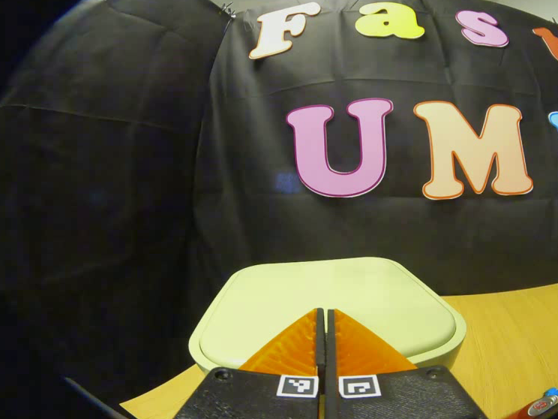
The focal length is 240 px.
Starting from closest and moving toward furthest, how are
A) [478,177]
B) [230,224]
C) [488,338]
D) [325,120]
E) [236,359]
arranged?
[236,359] → [488,338] → [478,177] → [325,120] → [230,224]

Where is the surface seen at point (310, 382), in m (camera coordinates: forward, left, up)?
(0.064, -0.007, -0.070)

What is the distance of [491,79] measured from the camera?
15.18 inches

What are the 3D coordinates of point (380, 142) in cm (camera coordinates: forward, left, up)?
(56.0, -25.9, 20.1)

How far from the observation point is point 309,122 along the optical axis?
64.0 cm

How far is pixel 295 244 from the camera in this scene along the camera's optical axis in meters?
0.713

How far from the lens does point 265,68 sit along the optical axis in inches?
27.36

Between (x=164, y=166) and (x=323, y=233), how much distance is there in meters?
0.529

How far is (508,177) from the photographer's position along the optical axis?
0.413 metres

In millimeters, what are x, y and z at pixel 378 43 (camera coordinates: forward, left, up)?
(530, -274, 595)

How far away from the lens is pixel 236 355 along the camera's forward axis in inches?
4.65

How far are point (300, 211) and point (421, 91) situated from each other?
0.524 meters

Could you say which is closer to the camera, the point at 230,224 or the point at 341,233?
the point at 341,233

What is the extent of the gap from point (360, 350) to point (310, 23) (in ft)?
3.255

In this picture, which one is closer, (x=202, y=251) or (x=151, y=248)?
(x=151, y=248)

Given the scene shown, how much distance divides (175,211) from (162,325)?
421 mm

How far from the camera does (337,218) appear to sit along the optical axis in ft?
2.105

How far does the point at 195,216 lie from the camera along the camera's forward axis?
82.0 cm

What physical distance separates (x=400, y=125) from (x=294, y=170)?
1.086 feet

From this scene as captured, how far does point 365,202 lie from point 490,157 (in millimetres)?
384

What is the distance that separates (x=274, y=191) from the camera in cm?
71.9

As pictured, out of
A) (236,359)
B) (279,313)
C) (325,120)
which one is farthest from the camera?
(325,120)

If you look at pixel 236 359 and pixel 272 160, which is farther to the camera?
pixel 272 160
